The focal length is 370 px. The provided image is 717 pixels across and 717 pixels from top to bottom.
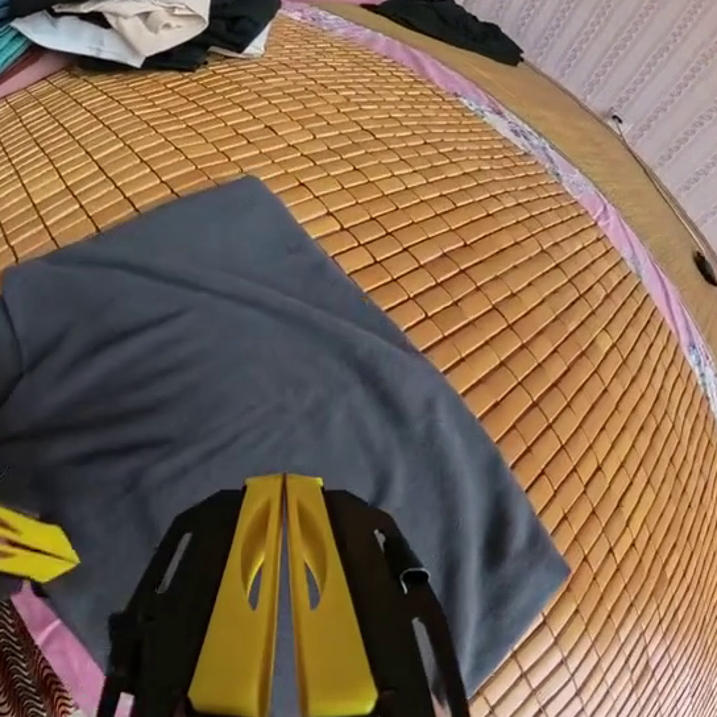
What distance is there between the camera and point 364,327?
29.8 centimetres

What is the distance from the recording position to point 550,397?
1.102 ft

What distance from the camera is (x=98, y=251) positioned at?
263mm

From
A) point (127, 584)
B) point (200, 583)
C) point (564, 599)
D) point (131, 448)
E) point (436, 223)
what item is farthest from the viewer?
point (436, 223)

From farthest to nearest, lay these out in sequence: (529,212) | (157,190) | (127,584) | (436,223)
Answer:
(529,212)
(436,223)
(157,190)
(127,584)

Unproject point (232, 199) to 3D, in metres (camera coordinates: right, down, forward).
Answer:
(-0.107, -0.152, 0.324)

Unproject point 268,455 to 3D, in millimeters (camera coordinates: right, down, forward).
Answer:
(-57, 59, 221)

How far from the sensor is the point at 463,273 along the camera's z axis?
377 millimetres

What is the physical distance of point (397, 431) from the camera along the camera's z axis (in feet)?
0.85

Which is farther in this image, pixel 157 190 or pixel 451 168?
pixel 451 168

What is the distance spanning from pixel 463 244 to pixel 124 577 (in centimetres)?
43.0

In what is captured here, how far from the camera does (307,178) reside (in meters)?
0.38

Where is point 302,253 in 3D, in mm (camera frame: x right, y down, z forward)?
(-44, -90, 314)

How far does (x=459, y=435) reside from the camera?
272 mm

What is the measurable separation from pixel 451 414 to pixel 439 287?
131 mm

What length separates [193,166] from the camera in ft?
1.13

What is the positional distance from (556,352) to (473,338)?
0.357ft

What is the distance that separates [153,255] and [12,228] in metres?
0.17

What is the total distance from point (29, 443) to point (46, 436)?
0.01m

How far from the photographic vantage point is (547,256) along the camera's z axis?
17.70 inches

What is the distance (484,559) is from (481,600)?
29mm

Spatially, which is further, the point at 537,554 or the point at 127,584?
the point at 537,554
